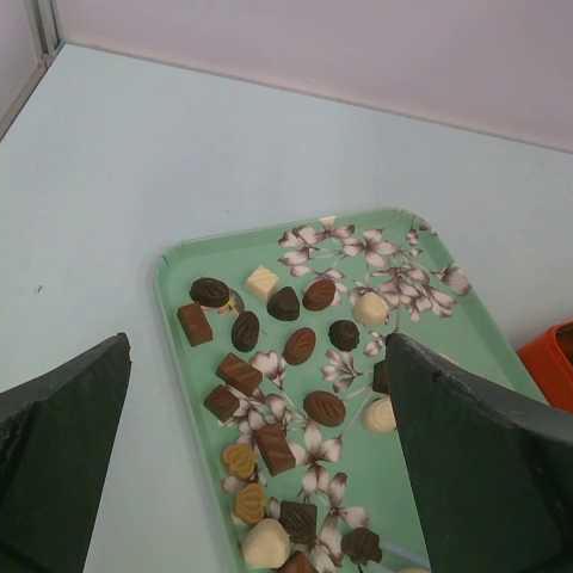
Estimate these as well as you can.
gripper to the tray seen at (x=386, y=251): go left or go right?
Right

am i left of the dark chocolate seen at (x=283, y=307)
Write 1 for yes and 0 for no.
1

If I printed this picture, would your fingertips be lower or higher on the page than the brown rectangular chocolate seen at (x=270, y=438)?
Higher

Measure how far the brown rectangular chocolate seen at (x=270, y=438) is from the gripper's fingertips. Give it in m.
Approx. 0.227 m

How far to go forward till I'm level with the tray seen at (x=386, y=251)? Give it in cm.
Approx. 26.7 cm

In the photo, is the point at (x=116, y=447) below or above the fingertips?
Below

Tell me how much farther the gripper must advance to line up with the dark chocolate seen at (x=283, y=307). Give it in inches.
Approx. 6.9 in

